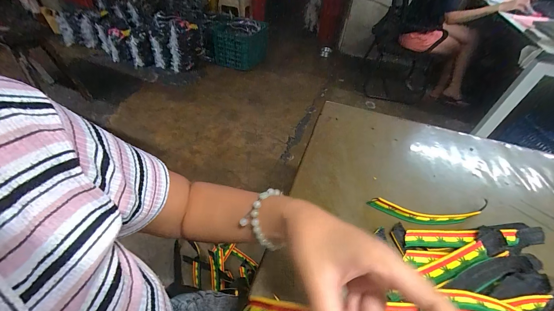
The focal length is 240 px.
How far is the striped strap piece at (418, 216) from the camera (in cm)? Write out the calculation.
Edge pixels: (366, 203), (486, 205)
Real span ≈ 19.6 cm
Span in the image = √((486 - 366)² + (205 - 203)²) = 120 px
Depth = focal length · real span / span in the image = 240 · 19.6 / 120 = 39.2 cm
